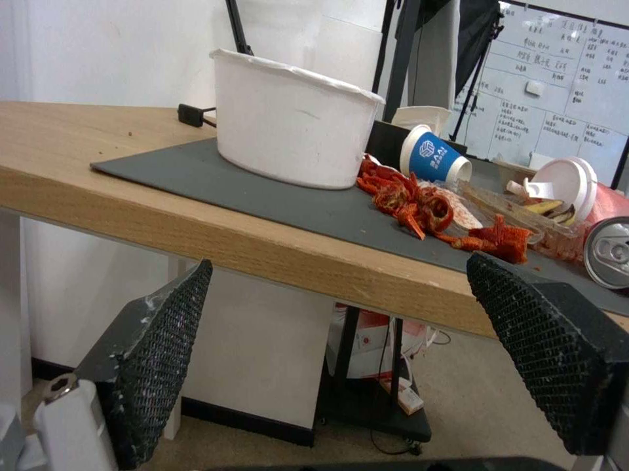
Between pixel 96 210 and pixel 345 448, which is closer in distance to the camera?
pixel 96 210

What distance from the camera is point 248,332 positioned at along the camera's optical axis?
102.6cm

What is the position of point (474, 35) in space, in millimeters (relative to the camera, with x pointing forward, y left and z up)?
(1333, -686, 653)

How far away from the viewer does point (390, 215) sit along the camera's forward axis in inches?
13.02

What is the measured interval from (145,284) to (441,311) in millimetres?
1005

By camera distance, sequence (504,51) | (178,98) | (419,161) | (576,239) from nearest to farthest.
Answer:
(576,239)
(419,161)
(178,98)
(504,51)

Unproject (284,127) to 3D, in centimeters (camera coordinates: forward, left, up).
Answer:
(32.0, 2.9, 8.5)

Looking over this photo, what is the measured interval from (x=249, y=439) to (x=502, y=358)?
1.462 meters

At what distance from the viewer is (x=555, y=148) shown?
95.34 inches

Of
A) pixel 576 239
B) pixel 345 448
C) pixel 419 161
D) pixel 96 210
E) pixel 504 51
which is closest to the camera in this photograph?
pixel 96 210

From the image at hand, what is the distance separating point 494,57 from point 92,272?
2.616 m

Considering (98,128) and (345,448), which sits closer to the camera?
(98,128)

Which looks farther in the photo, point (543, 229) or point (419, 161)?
point (419, 161)

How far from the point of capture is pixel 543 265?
0.967 ft

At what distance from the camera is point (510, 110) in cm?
236.7

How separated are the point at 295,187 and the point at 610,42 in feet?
9.847

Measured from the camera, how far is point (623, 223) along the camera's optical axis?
0.281m

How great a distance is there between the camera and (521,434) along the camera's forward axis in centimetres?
132.1

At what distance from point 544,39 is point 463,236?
2.669 m

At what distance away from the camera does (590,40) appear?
222.1 centimetres

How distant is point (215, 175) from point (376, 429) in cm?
101.9

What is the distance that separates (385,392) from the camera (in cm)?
120.7

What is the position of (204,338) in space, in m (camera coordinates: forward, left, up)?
(1.035, 0.353, -0.241)
